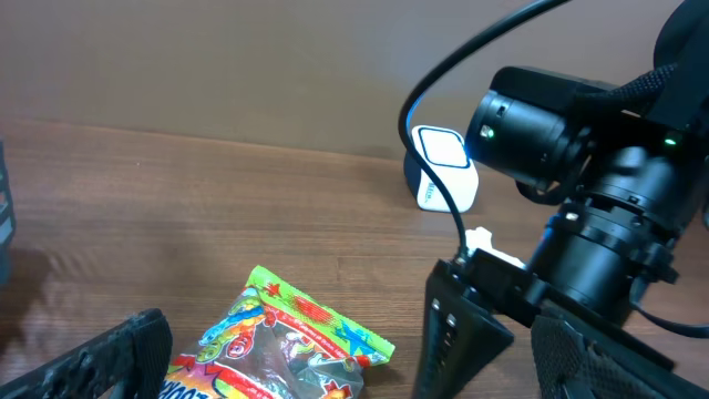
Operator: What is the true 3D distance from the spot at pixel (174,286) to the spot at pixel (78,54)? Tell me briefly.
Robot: Around 411mm, point to point.
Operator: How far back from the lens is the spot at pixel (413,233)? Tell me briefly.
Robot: The spot at pixel (413,233) sits about 469mm away.
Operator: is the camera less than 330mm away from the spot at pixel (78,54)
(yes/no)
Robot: no
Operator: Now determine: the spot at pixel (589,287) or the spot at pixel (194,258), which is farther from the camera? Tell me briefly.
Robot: The spot at pixel (194,258) sits farther back.
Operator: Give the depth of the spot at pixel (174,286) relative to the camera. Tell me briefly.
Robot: The spot at pixel (174,286) sits about 321mm away.
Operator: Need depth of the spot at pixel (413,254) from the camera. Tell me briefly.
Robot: The depth is 429mm.
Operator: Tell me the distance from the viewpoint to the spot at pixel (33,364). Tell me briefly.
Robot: It's 243mm away.
